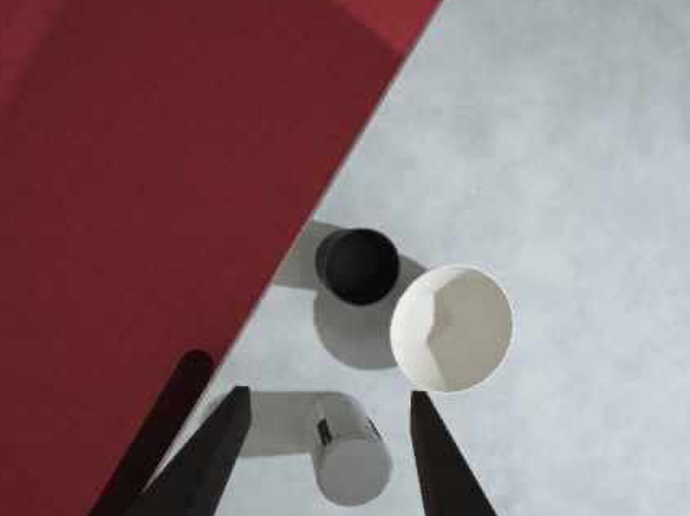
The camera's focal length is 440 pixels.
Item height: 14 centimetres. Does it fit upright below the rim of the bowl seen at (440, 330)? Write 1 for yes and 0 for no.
0
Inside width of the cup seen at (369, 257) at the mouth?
7 centimetres
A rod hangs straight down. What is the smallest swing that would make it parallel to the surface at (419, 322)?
90°
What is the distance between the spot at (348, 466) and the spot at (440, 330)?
20 centimetres
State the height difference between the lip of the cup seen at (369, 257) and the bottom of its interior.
7 centimetres
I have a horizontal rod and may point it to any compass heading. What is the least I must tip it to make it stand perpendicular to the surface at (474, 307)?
36°
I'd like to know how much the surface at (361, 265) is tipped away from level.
0°
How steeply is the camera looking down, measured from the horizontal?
78°
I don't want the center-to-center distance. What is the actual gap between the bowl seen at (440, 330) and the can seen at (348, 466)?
6 centimetres
